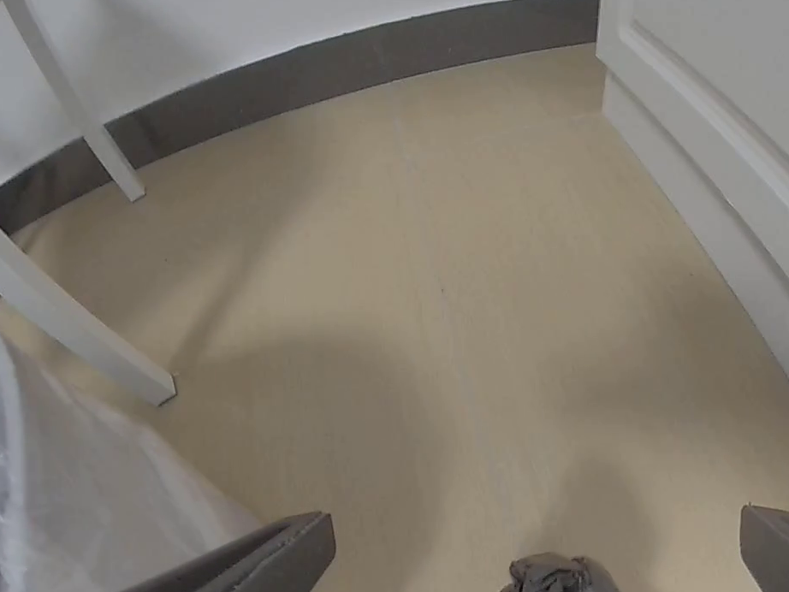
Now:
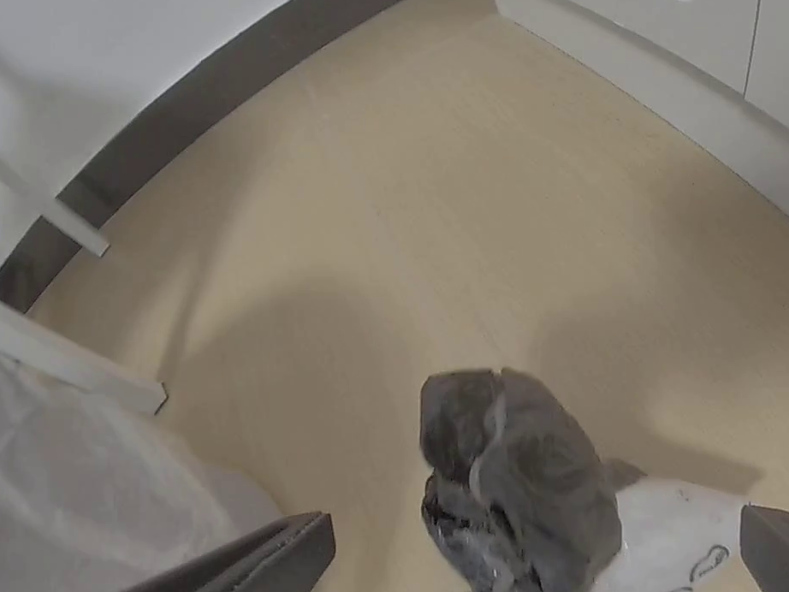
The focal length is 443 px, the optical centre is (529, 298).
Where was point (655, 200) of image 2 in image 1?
[705, 371]
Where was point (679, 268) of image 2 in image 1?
[710, 444]
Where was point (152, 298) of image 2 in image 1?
[181, 277]
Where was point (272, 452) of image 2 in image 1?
[282, 496]
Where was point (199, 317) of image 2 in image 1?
[230, 322]
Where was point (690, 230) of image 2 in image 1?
[728, 411]
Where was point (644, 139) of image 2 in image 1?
[710, 305]
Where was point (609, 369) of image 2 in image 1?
[628, 522]
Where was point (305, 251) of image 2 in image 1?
[359, 299]
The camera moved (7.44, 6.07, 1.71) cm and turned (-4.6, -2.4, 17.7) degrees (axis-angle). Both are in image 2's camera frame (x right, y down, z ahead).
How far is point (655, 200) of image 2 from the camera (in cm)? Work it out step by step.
In image 1: (705, 371)
Lens distortion: too large to triangulate
Estimated depth: about 34.3 cm
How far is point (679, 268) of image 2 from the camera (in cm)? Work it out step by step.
In image 1: (710, 444)
Lens distortion: too large to triangulate
Estimated depth: about 31.2 cm
